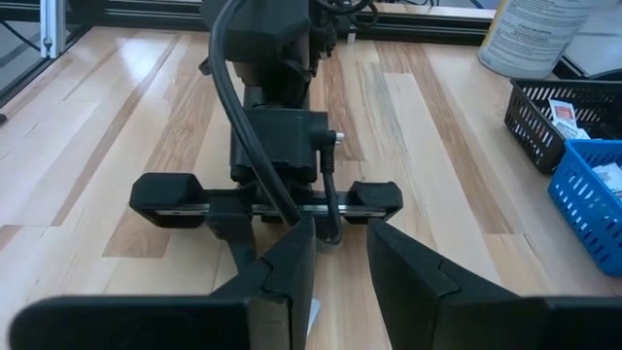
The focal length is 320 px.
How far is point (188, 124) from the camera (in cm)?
35.0
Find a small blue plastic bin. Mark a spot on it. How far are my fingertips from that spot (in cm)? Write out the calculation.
Where the fingertips would meet: pixel (341, 229), depth ≈ 10.9 cm
Small blue plastic bin: pixel (588, 204), depth ≈ 25.6 cm
Ahead = object depth - fingertip depth = 25.6 - 10.9 = 14.7 cm
Right of the fingertips ≈ 21.7 cm
Down from the fingertips ≈ 0.5 cm
Distance = sqrt(ahead^2 + right^2 + down^2) = sqrt(14.7^2 + 21.7^2 + 0.5^2) = 26.2 cm
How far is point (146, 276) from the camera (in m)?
0.231
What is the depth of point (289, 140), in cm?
19.5
